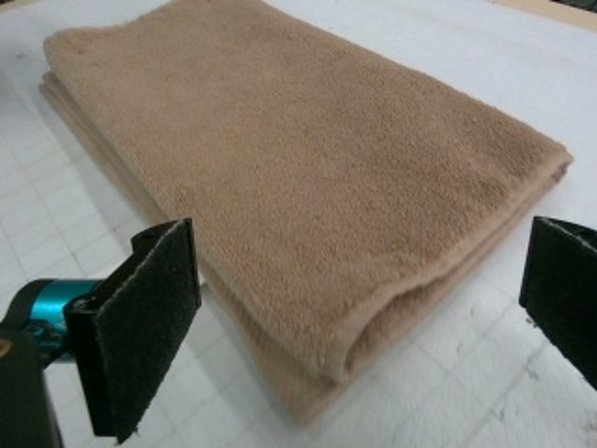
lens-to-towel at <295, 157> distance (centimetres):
22.7
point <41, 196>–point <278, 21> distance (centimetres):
21.6
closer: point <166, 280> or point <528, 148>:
point <166, 280>
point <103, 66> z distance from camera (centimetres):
31.1
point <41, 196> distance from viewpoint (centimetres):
25.6
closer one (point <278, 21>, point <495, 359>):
point <495, 359>
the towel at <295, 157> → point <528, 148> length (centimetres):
12.3
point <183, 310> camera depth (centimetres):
9.1
